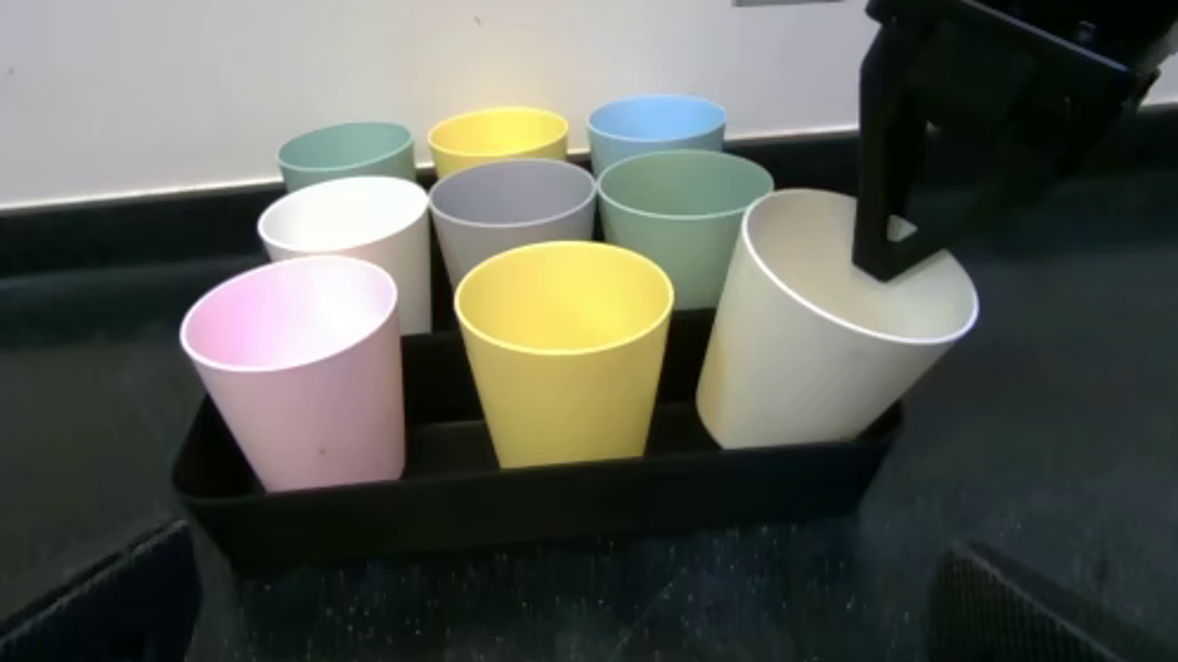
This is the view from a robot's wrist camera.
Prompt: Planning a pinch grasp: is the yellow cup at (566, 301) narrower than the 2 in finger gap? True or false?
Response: False.

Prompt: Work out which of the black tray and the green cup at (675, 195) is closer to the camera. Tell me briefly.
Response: The black tray is nearer.

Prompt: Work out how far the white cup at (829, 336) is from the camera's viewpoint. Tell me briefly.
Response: That's 10.0 in.

